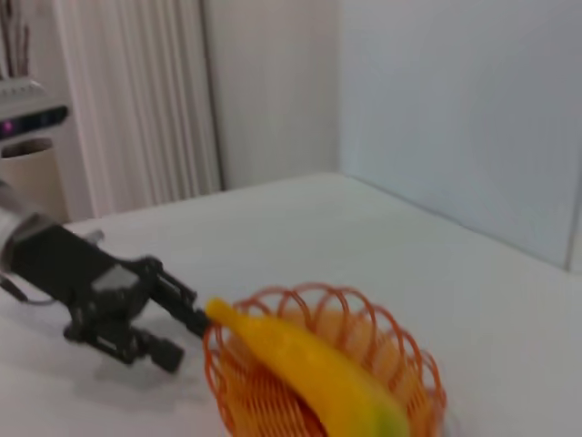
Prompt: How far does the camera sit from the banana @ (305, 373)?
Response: 305 mm

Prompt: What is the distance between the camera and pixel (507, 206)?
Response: 548 mm

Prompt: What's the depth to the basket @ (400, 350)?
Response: 349 mm

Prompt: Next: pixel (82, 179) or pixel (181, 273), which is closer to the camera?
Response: pixel (181, 273)

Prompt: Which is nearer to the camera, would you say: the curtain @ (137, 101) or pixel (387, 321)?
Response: pixel (387, 321)

